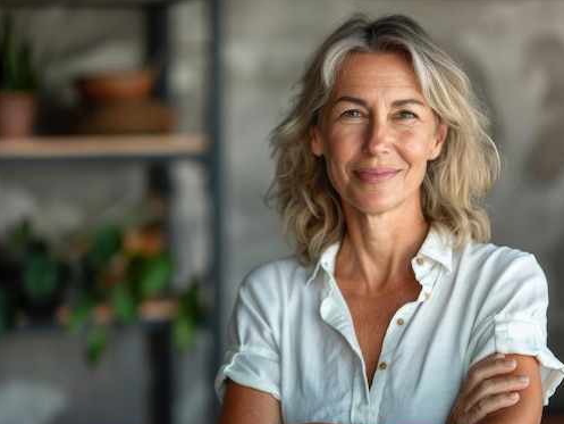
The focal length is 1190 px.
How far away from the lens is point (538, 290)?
6.15ft

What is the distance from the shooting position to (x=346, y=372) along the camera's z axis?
1.92 m

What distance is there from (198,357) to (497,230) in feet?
4.04

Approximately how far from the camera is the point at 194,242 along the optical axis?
441 centimetres

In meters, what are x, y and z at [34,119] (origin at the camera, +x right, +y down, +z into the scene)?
(-0.87, -0.32, 4.21)

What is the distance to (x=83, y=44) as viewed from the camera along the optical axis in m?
4.28

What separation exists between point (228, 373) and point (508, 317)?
1.54ft

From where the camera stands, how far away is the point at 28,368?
4304mm

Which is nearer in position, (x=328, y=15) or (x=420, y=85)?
(x=420, y=85)

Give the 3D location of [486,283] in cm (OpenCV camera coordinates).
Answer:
(32, 11, 189)

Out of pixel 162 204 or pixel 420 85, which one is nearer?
pixel 420 85

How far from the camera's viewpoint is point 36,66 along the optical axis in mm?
4215

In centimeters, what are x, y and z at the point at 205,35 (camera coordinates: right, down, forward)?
(-28, -64, 433)

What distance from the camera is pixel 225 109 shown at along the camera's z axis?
171 inches

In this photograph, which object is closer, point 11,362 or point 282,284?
point 282,284

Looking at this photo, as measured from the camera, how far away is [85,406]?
436cm

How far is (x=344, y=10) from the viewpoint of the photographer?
14.5ft

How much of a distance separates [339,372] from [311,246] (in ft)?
0.80

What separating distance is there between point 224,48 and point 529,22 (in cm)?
120

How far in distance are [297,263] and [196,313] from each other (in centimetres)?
188

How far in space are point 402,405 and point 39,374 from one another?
268 centimetres
